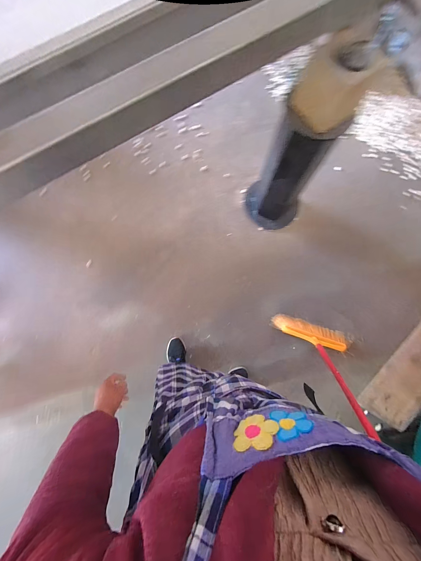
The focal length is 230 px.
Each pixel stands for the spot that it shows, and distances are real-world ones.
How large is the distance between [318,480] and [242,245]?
112.8 centimetres

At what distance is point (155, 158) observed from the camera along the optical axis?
1335mm

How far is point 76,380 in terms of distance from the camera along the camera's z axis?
110.6 cm

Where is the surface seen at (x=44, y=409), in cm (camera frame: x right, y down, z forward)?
(-77.0, 60.0, 106.3)

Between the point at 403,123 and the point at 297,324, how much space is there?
137.0 centimetres

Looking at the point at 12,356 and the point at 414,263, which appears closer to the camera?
the point at 12,356

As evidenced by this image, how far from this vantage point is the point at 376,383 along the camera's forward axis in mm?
1067

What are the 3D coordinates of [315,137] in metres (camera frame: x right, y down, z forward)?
(0.352, -0.481, 0.772)

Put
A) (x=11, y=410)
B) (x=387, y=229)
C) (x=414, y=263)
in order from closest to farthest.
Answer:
(x=11, y=410)
(x=414, y=263)
(x=387, y=229)

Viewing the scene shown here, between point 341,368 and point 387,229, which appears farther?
point 387,229

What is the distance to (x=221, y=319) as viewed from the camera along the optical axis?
121.8 cm

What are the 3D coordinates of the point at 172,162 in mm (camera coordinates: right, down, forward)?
(-221, -691, 1335)

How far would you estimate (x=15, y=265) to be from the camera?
120.9 cm

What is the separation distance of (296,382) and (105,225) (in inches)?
50.62

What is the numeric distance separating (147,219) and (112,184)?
293mm

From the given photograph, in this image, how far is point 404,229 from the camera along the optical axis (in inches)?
53.70

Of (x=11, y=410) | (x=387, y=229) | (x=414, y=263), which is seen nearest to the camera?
(x=11, y=410)

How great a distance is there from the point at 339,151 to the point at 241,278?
1033mm

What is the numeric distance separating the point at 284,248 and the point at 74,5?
112.9 centimetres

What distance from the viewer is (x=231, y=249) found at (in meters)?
1.261

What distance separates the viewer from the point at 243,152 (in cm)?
126.2

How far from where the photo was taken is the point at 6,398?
1065 mm
